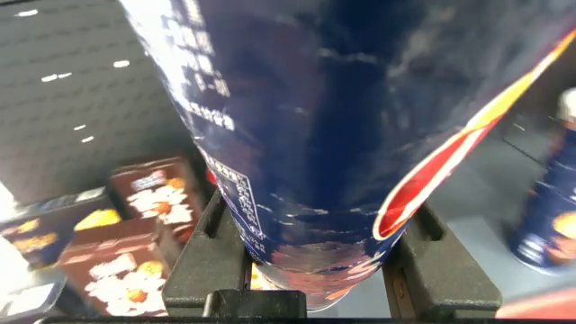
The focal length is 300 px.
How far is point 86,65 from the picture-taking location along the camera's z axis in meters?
0.381

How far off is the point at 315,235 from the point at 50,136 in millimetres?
505

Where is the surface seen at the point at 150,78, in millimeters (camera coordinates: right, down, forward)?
(-188, -120, 404)

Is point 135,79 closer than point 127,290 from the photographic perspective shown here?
No

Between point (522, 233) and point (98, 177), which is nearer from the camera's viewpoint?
point (522, 233)

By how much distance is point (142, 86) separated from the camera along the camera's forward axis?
16.08 inches

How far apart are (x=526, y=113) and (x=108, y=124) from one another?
2.383ft

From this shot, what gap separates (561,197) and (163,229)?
39.9cm

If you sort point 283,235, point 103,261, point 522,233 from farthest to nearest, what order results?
point 522,233 → point 103,261 → point 283,235

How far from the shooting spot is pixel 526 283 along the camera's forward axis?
35.0 cm

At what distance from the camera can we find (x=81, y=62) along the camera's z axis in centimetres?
37.8

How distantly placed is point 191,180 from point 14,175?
0.938ft

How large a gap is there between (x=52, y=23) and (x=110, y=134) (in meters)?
0.150

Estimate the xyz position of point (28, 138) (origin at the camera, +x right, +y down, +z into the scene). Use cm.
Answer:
(-37.0, -4.1, 42.1)

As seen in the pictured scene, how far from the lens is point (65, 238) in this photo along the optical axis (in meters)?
0.430

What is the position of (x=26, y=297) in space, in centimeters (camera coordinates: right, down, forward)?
(-25.9, 12.9, 29.4)

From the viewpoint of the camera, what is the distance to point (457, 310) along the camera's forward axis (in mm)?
68

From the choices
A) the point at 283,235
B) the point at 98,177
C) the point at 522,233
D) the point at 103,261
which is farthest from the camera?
the point at 98,177

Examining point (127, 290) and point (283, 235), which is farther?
point (127, 290)

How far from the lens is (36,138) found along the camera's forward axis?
0.423m

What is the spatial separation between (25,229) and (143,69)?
0.908 ft

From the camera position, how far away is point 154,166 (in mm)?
375

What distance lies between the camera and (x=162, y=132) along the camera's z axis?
1.483 ft
